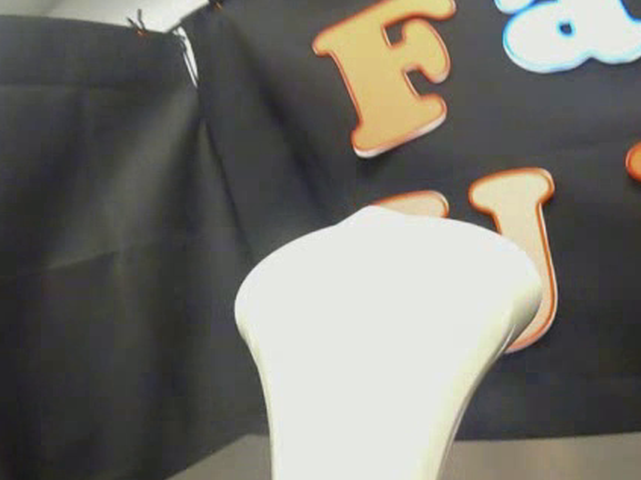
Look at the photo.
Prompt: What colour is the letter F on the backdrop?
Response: The letter F is orange.

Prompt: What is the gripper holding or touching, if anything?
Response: Can't tell; no gripper fingers are clearly visible

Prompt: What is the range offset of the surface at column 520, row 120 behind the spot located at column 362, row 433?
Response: 638 mm.

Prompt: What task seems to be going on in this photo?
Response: No clear task can be seen

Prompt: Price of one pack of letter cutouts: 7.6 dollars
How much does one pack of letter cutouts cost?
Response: 7.6 dollars

